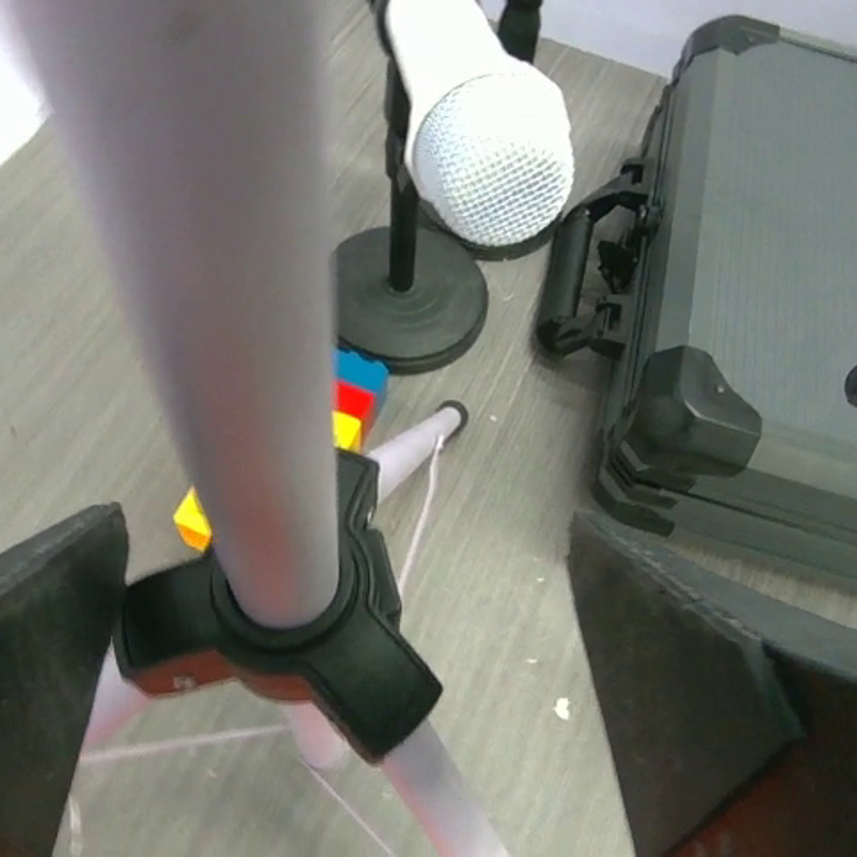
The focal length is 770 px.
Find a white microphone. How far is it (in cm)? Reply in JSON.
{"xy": [488, 134], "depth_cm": 21.5}
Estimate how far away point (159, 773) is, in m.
0.37
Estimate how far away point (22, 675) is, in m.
0.10
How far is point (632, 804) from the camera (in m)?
0.12
